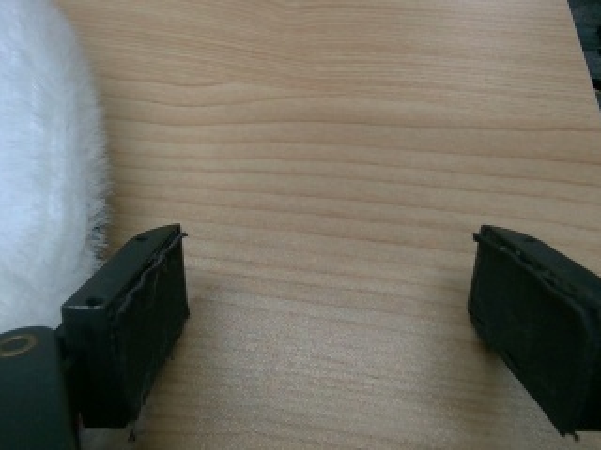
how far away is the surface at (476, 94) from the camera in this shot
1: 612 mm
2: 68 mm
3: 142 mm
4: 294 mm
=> 3
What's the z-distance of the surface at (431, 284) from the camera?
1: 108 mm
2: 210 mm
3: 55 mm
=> 1
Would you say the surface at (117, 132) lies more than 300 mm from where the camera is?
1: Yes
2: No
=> 2
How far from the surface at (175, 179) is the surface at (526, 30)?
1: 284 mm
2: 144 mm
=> 2
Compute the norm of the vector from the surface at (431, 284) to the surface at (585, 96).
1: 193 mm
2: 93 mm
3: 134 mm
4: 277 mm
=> 2
